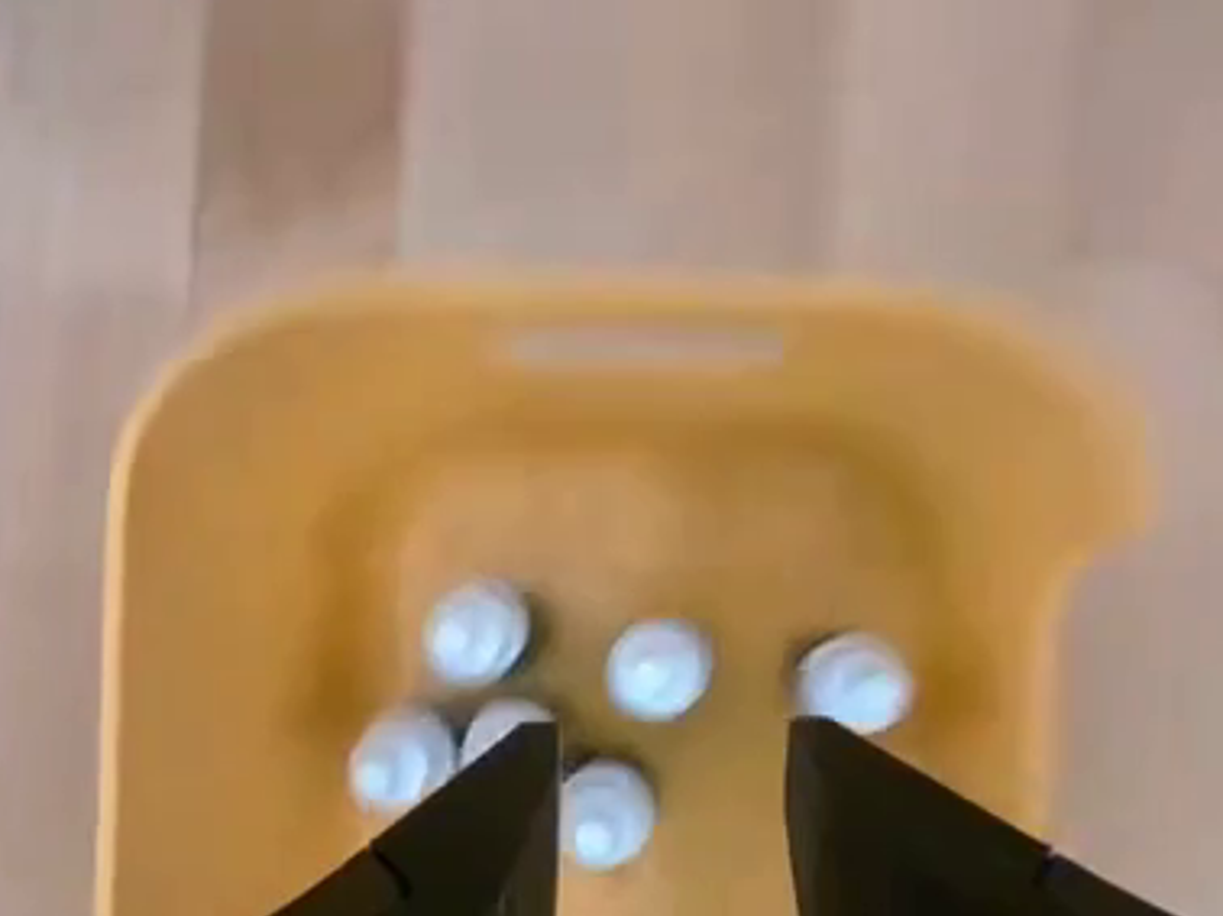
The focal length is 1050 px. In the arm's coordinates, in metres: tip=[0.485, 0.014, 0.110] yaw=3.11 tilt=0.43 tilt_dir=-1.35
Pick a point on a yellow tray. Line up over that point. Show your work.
Yellow tray: pixel (787, 464)
Where the gripper would land: (698, 720)
Gap right in the picture: about 0.018 m
Gap up in the picture: about 0.052 m
Picture right, in the arm's axes = (cos(yaw), sin(yaw)) = (cos(3.11), sin(3.11)) = (-1.000, 0.032)
Picture up, in the arm's axes = (-sin(yaw), cos(yaw)) = (-0.032, -1.000)
Move = gap right * picture right + gap up * picture up = 0.018 * (-1.000, 0.032) + 0.052 * (-0.032, -1.000) = (-0.020, -0.051) m
Target = tip + move = (0.485, 0.014) + (-0.020, -0.051) = (0.465, -0.037) m
Length of the move = sqrt((-0.020)^2 + (-0.051)^2) = 0.055 m
Already lined up (within 0.02 m)? 0.055 >= 0.02, so no
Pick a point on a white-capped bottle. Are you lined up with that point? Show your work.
White-capped bottle: pixel (852, 681)
Where the gripper would land: (698, 720)
Gap right in the picture: about 0.027 m
Gap up in the picture: about 0.009 m
Picture right, in the arm's axes = (cos(yaw), sin(yaw)) = (cos(3.11), sin(3.11)) = (-1.000, 0.032)
Picture up, in the arm's axes = (-sin(yaw), cos(yaw)) = (-0.032, -1.000)
Move = gap right * picture right + gap up * picture up = 0.027 * (-1.000, 0.032) + 0.009 * (-0.032, -1.000) = (-0.027, -0.008) m
Target = tip + move = (0.485, 0.014) + (-0.027, -0.008) = (0.458, 0.006) m
Length of the move = sqrt((-0.027)^2 + (-0.008)^2) = 0.028 m
Lined up (within 0.02 m)? 0.028 >= 0.02, so no
